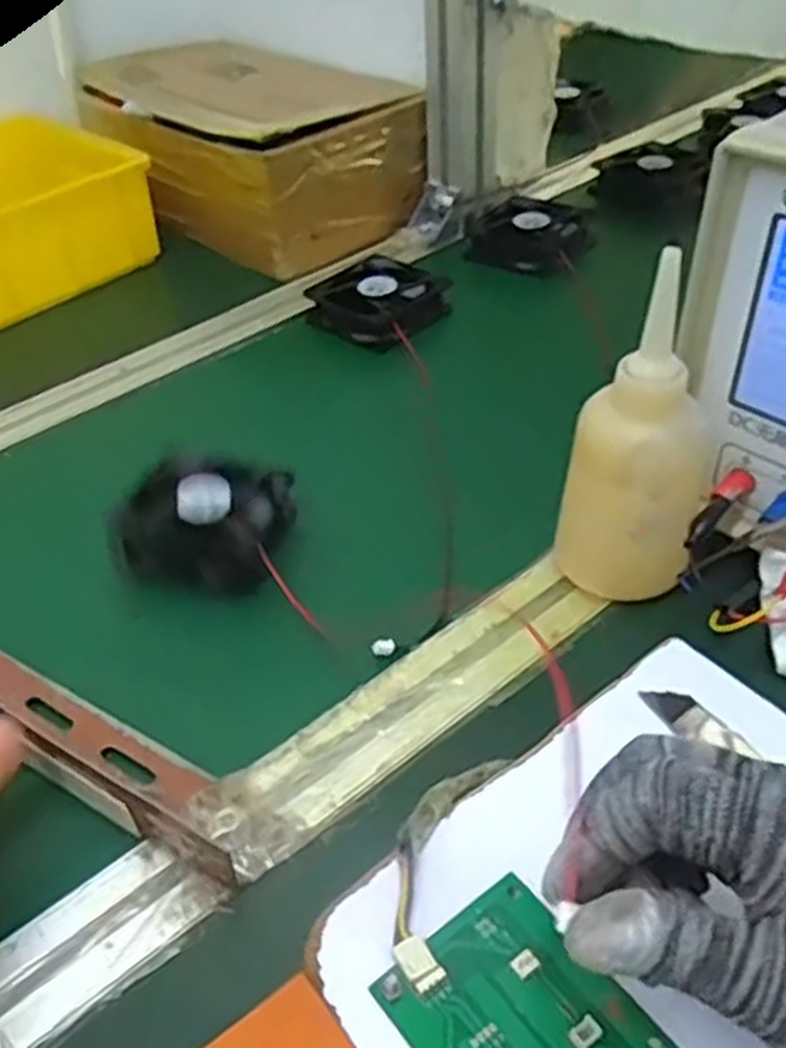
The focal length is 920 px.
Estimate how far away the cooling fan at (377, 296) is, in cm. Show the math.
Edge pixels: (327, 330), (436, 274)
Physical size ~ 9.0 cm
Apparent size = sqrt((436 - 327)**2 + (330 - 274)**2) = 123 px
Distance = focal length * physical size / apparent size = 920 * 9.0 / 123 = 67.3 cm
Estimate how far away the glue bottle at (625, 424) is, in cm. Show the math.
Edge pixels: (679, 246), (611, 602)
Physical size ~ 16.3 cm
Apparent size = sqrt((679 - 611)**2 + (602 - 246)**2) = 362 px
Distance = focal length * physical size / apparent size = 920 * 16.3 / 362 = 41.4 cm
